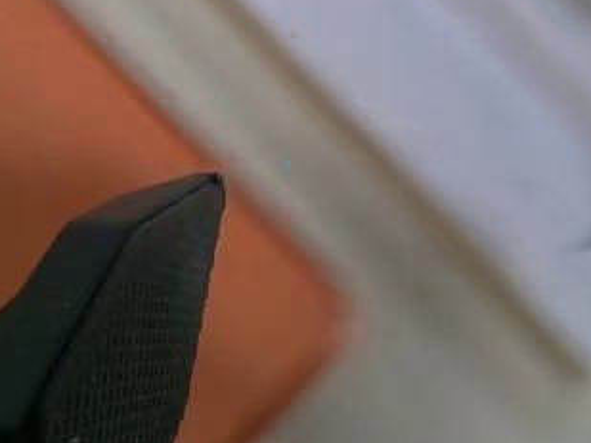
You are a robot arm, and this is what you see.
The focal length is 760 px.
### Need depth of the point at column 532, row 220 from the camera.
Depth: 17.1 cm.

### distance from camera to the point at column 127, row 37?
I'd estimate 15.9 cm.

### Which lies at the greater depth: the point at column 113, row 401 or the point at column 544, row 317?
The point at column 544, row 317 sits farther back.

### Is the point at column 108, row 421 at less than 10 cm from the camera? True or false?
true

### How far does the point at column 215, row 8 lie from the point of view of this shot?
I'd estimate 17.0 cm.

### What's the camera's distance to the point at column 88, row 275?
7.2 cm.

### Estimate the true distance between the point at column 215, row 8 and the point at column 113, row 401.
I'd say 11.7 cm.

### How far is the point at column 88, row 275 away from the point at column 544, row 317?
It's about 11.4 cm.

